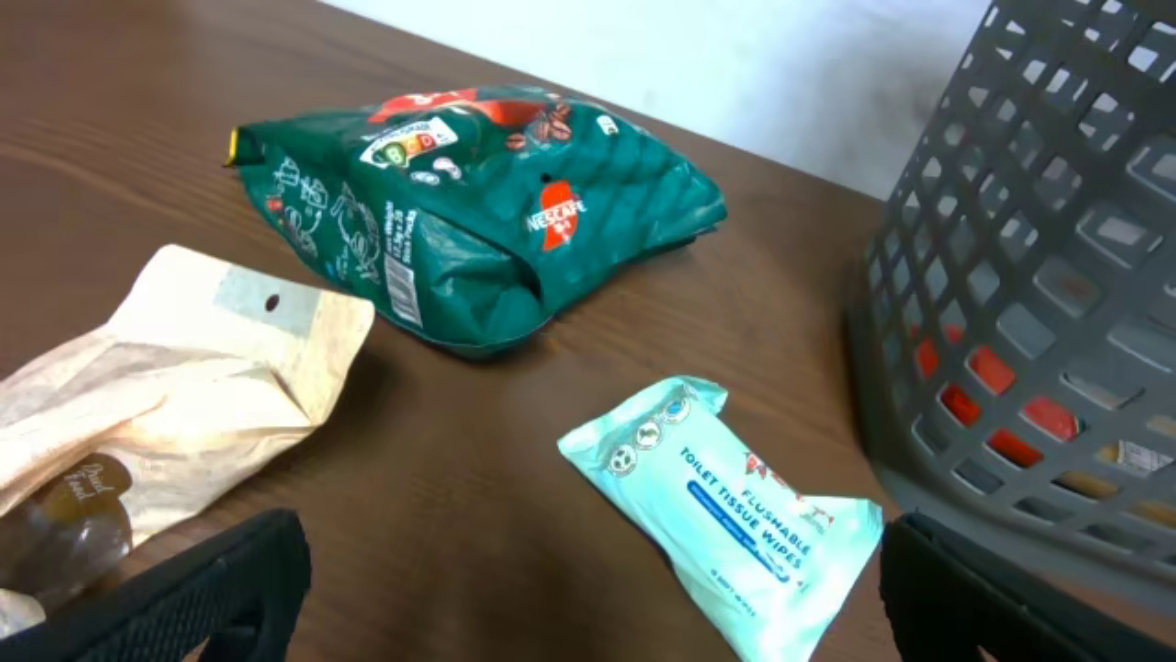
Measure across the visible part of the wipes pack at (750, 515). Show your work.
Actual span ≈ 11.8 cm
Edges: (641, 390), (837, 614)
Span in pixels = √((837 - 641)² + (614 - 390)²) = 298 px
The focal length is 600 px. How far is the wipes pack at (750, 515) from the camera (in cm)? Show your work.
Distance = focal length · actual span / span in pixels = 600 · 11.8 / 298 = 23.8 cm
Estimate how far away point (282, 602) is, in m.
0.089
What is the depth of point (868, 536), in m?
0.228
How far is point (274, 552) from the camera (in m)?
0.087
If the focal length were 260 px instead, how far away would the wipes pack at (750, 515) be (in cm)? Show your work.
Distance = focal length · actual span / span in pixels = 260 · 11.8 / 298 = 10.3 cm
